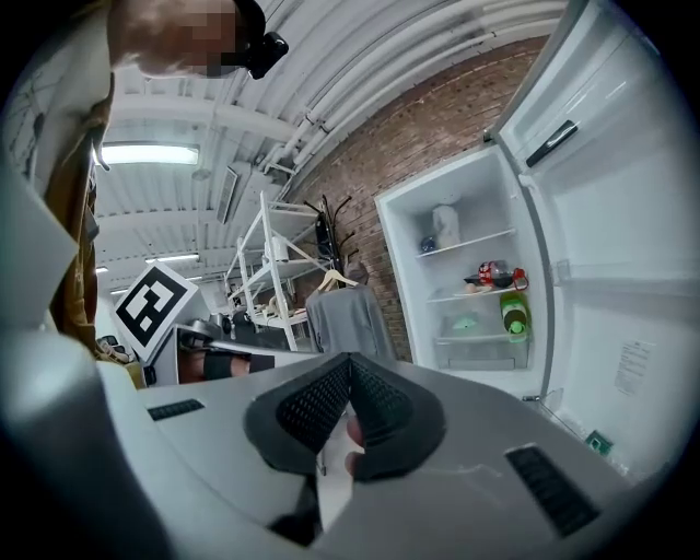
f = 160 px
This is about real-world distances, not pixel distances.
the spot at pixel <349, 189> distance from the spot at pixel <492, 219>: 113.6 centimetres
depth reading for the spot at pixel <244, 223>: 252.3 centimetres
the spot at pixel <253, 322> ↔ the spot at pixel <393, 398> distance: 200.2 centimetres
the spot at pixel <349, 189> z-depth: 137.3 centimetres
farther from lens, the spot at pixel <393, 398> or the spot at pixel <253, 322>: the spot at pixel <253, 322>
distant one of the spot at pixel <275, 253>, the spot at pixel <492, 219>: the spot at pixel <275, 253>
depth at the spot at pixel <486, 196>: 60.3 centimetres
